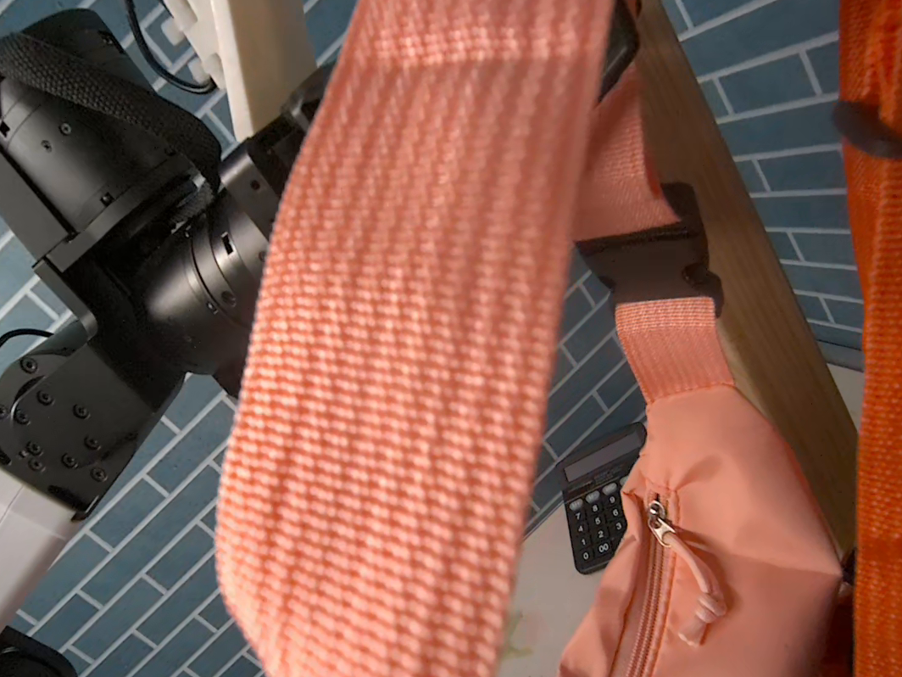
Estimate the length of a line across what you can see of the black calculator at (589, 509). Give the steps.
Physical size ≈ 14.6 cm
Edge pixels: (578, 570), (604, 439)
Apparent size = √((604 - 578)² + (570 - 439)²) = 134 px
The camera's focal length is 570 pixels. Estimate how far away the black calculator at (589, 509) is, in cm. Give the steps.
Distance = focal length × physical size / apparent size = 570 × 14.6 / 134 = 62.1 cm
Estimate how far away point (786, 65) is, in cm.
42.8
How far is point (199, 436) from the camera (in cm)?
65.4
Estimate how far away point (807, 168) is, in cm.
47.9
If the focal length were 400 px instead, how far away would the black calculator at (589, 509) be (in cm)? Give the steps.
Distance = focal length × physical size / apparent size = 400 × 14.6 / 134 = 43.6 cm
